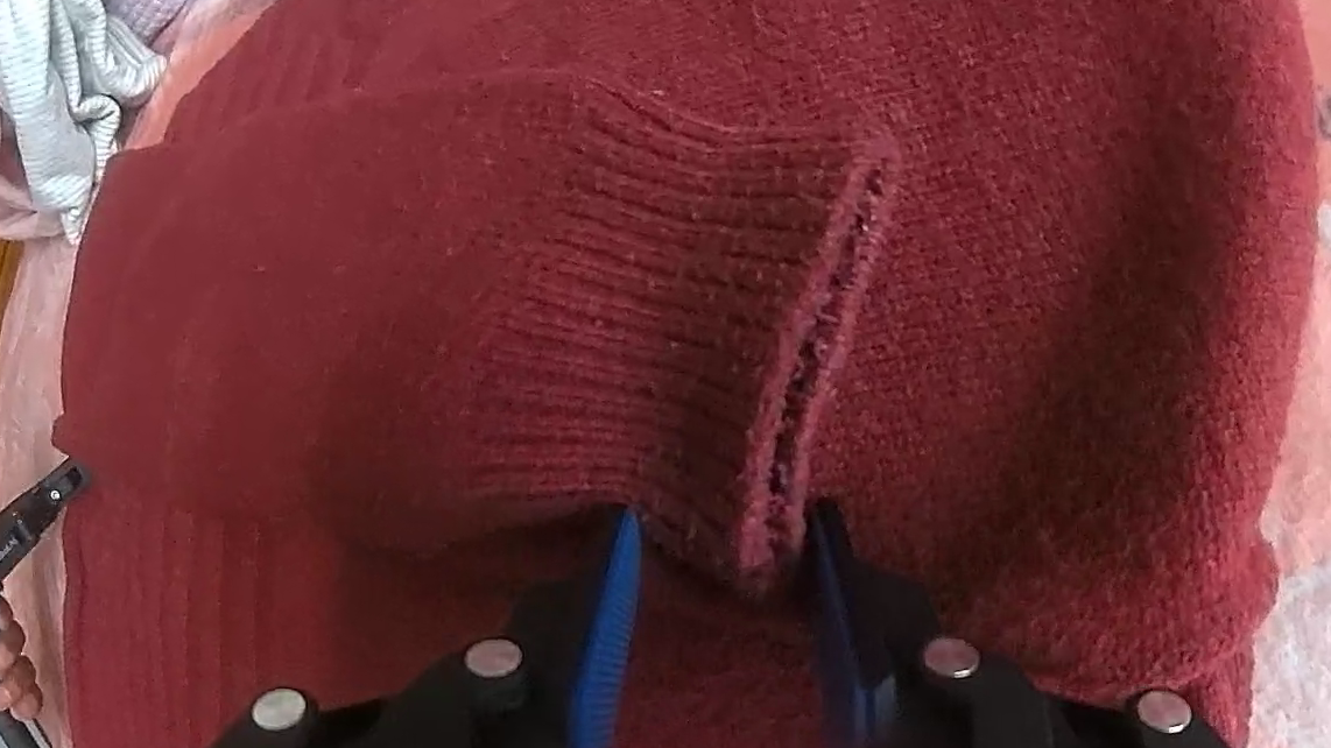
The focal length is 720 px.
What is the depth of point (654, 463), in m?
0.11
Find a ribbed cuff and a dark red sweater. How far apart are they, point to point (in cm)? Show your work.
Ribbed cuff: pixel (673, 348), depth ≈ 11.0 cm
Dark red sweater: pixel (867, 148), depth ≈ 10.7 cm
Offset across the image ≈ 4.3 cm
Depth offset = 11.0 − 10.7 = 0.3 cm
Straight-line distance = √(offset across the image² + depth offset²) = √(4.3² + 0.3²) = 4.3 cm
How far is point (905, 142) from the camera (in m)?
0.11
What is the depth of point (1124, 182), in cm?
9.4
